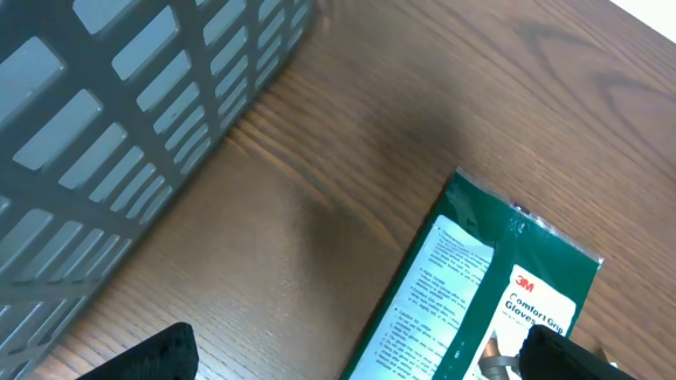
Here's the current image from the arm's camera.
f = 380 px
The lateral correction needed for the green packet is to the right.
Along the tool axis, the green packet sits beyond the tool tip by 0.163 metres.
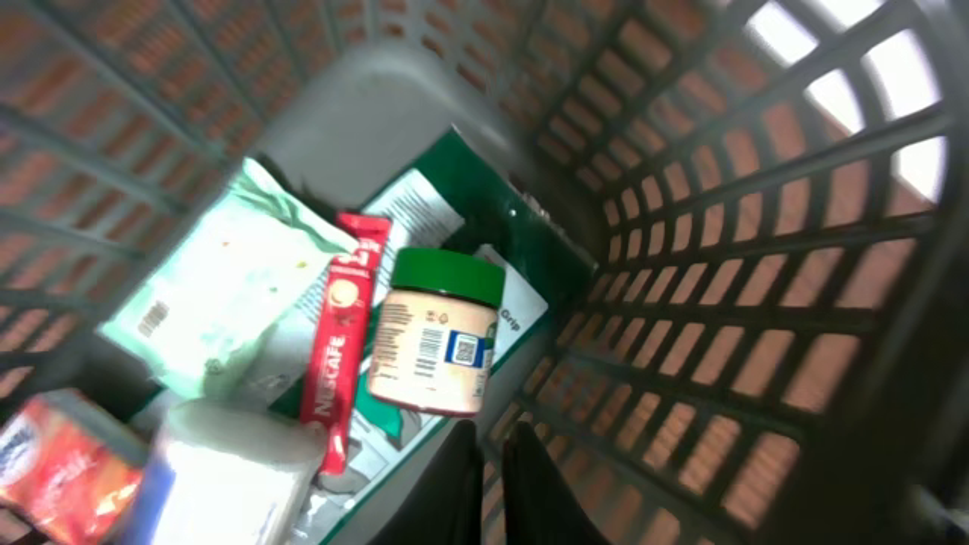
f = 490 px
The lateral correction needed for the pale green pouch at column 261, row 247 is to the left.
Along the tool axis, the pale green pouch sits beyond the tool tip by 0.192 metres.
